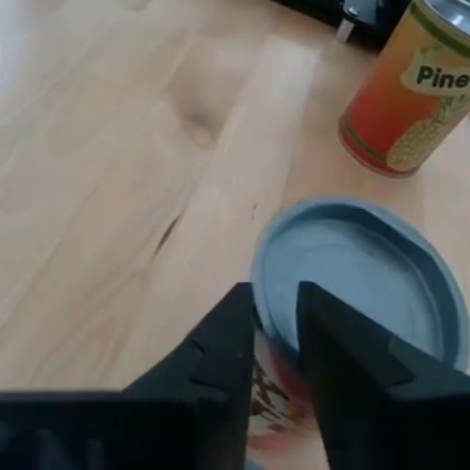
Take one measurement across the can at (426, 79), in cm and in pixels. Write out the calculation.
Real size: about 6.2 cm
Edge pixels: (387, 44), (465, 115)
Apparent size = sqrt((465 - 387)^2 + (115 - 44)^2) = 105 px
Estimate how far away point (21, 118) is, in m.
0.229
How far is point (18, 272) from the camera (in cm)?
18.0
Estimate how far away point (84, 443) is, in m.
0.035
